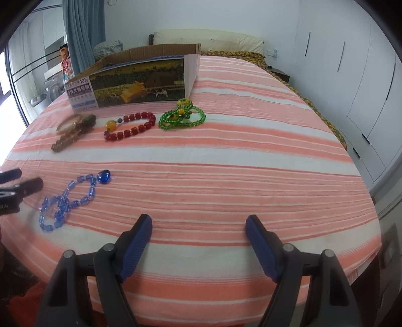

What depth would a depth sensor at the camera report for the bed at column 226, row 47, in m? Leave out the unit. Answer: 1.690
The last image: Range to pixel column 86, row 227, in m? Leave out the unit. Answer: 0.109
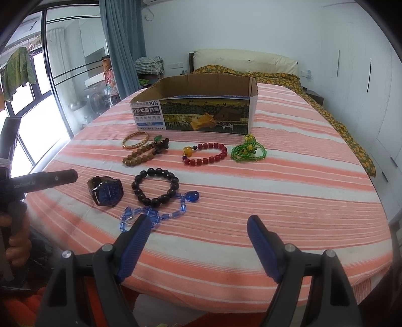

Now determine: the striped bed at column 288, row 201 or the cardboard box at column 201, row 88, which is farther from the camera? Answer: cardboard box
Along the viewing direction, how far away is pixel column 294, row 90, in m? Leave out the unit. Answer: 1.607
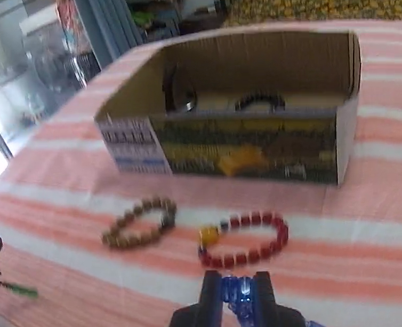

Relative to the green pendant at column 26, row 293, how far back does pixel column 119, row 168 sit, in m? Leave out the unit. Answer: 0.125
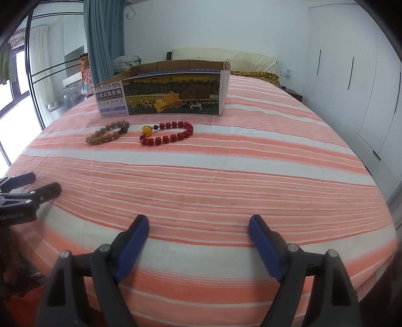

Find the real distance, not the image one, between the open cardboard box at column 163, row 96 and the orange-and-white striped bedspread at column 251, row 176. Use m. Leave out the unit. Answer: 0.212
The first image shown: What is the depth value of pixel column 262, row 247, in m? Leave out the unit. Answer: 0.079
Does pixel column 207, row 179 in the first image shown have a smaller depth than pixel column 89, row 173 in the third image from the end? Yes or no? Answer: Yes
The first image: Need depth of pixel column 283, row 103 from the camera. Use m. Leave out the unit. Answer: 0.277
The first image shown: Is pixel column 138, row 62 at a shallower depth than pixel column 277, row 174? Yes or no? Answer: No
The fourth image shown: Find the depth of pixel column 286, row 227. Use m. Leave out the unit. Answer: 0.112
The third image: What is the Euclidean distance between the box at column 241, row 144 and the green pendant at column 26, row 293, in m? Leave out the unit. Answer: 0.275
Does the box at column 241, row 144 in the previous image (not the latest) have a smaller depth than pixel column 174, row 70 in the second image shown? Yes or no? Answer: Yes
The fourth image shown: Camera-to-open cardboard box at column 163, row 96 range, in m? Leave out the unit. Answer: 0.254
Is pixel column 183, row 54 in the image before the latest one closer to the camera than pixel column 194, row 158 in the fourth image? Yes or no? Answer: No
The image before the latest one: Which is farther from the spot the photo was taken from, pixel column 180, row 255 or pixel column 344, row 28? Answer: pixel column 344, row 28
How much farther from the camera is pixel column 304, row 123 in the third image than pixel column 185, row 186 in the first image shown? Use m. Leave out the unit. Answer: 0.127
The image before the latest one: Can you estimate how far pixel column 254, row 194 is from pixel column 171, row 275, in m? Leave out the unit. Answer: 0.115
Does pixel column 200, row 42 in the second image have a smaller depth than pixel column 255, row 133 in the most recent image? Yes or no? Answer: No
